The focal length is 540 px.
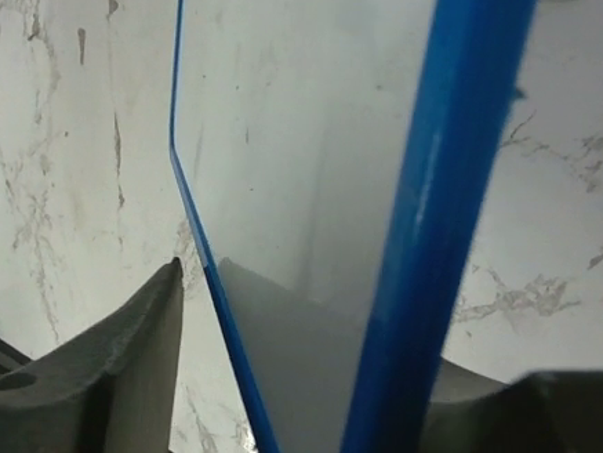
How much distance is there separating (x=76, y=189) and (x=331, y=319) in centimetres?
31.2

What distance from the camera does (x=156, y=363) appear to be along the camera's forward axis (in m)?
0.104

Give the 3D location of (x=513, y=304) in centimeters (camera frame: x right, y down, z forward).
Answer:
(7.4, 2.7, 19.8)

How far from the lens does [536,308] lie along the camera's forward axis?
7.64 inches

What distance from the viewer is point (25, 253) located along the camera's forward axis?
39.5 cm

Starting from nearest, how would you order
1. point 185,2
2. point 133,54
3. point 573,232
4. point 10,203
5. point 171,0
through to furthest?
point 573,232 → point 185,2 → point 171,0 → point 133,54 → point 10,203

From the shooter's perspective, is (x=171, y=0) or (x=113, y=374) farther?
(x=171, y=0)

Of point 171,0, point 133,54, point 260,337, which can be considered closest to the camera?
point 260,337

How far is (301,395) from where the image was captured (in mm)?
72

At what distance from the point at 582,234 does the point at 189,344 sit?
0.207 m

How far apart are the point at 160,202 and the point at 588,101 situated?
20.6cm

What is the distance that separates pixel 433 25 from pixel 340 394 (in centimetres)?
4.0

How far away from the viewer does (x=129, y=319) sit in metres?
0.101

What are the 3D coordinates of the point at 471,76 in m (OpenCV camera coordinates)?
(0.013, -0.012, 0.043)

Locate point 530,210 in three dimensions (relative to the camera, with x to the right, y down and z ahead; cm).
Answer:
(7.6, -0.5, 18.7)

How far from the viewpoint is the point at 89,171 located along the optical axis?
324 mm

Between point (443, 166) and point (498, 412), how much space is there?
0.019 meters

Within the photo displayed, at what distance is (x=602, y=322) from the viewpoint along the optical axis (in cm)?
18.3

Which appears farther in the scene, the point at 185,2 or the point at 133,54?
the point at 133,54

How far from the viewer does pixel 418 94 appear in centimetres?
4.8

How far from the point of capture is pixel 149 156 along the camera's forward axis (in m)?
0.289

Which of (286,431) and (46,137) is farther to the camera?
(46,137)

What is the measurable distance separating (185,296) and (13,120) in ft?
0.636
